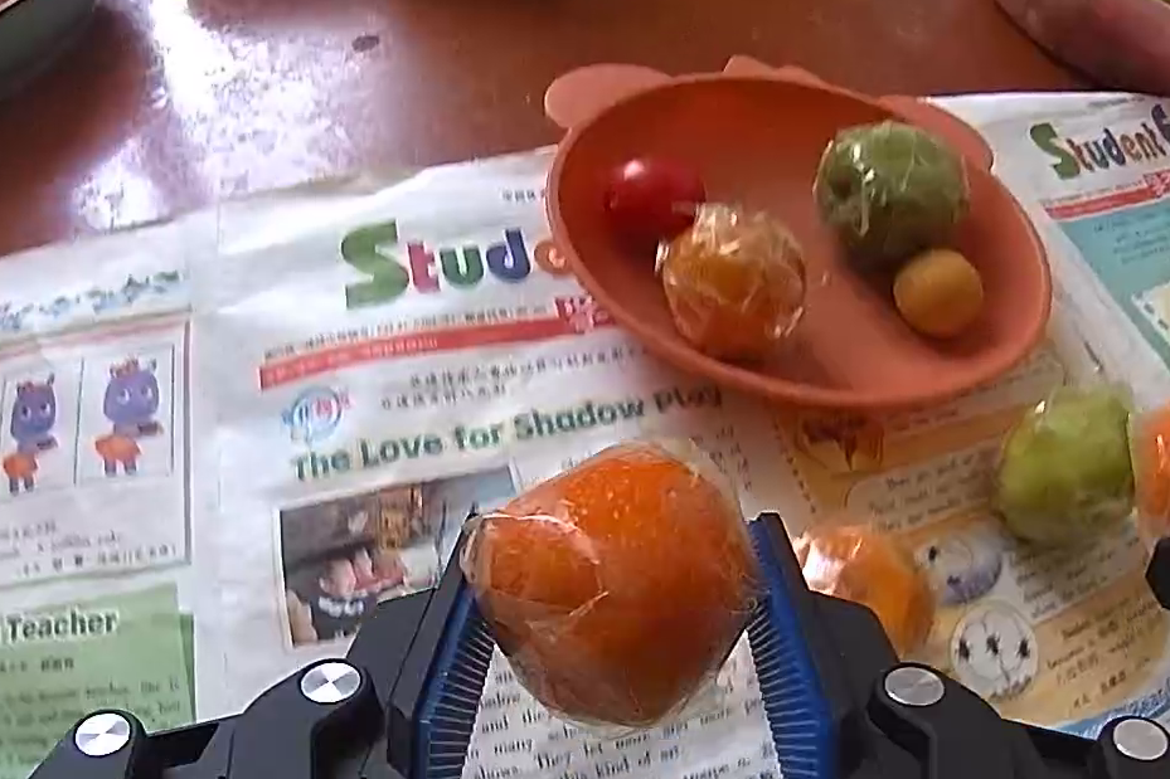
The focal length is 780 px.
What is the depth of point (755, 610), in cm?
10.0
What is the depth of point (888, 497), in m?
0.196
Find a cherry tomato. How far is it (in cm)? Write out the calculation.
Pixel: (650, 195)
Opposite edges: (627, 243), (673, 161)
Size in the image = √((673 - 627)² + (243 - 161)²) = 94 px
Actual size ≈ 2.8 cm
Distance from the camera = focal length × actual size / size in the image = 780 × 2.8 / 94 = 23.2 cm
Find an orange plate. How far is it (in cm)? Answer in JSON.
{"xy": [755, 132], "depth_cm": 26.2}
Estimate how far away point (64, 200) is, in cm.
23.3
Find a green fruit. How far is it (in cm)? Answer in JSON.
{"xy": [1062, 467], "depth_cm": 16.8}
